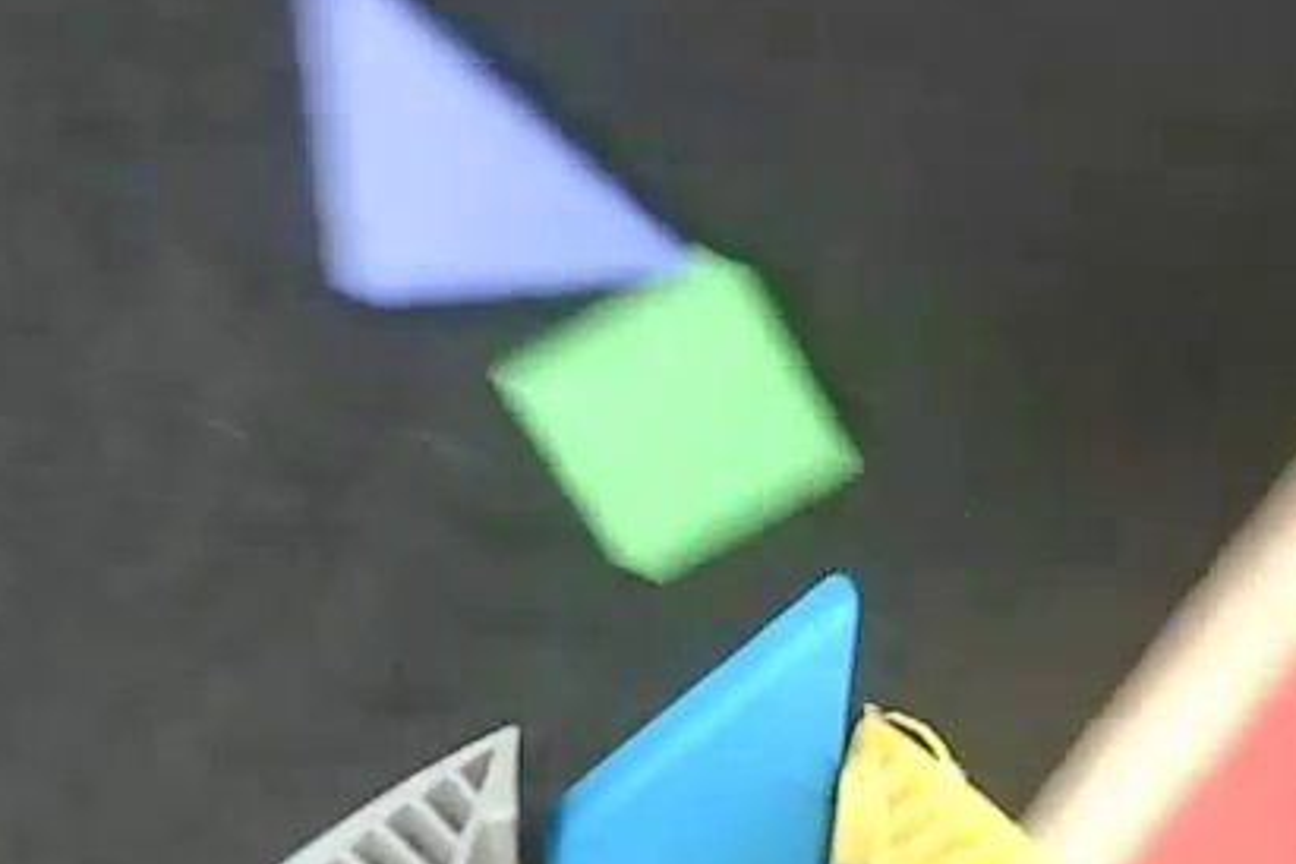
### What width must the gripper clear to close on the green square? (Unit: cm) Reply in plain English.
roughly 4 centimetres

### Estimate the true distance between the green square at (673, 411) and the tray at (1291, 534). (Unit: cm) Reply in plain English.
Approximately 10 centimetres.

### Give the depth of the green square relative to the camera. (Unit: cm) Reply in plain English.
21 centimetres or so.

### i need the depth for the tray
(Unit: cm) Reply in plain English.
The depth is 22 centimetres.

